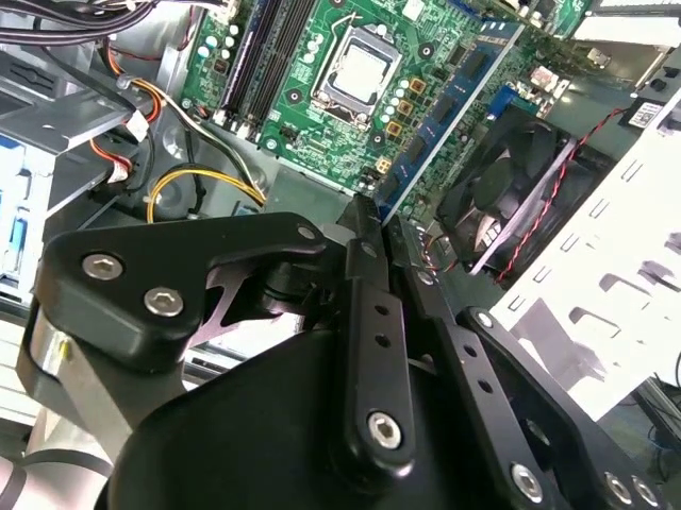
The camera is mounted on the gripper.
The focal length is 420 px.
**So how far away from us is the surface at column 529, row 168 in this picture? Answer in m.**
The camera is 0.244 meters from the surface at column 529, row 168.

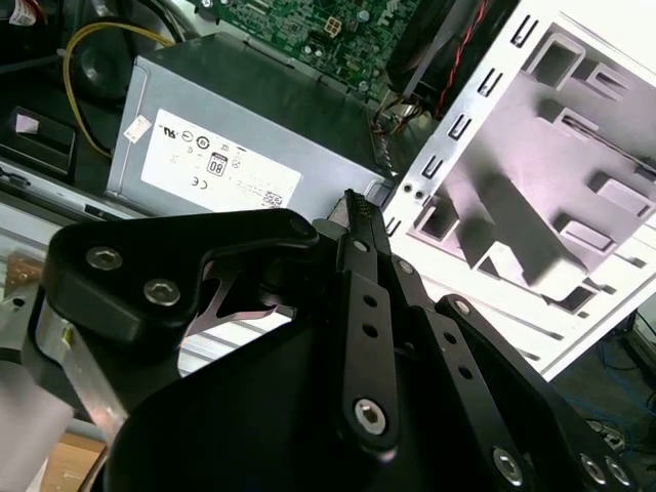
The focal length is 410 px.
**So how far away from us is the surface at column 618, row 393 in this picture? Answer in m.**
The camera is 1.733 meters from the surface at column 618, row 393.

